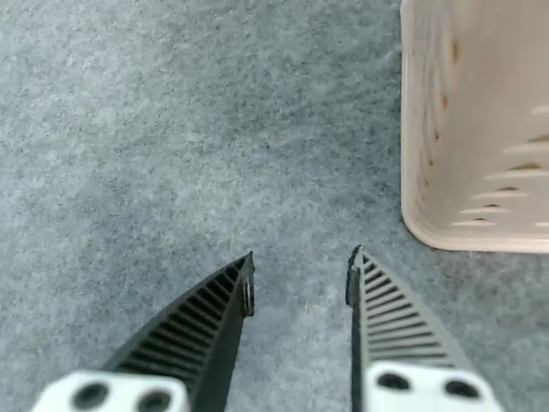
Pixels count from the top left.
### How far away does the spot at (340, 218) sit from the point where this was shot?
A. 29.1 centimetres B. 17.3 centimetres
B.

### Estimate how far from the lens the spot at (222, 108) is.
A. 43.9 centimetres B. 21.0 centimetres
B.

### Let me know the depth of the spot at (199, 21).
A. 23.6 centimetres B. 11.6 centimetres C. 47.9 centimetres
A.

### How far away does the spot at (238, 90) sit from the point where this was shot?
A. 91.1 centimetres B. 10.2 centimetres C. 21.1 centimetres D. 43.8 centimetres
C.

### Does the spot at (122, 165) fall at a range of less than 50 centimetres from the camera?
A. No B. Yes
B.

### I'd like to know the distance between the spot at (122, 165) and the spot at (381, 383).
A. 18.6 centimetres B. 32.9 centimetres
A.

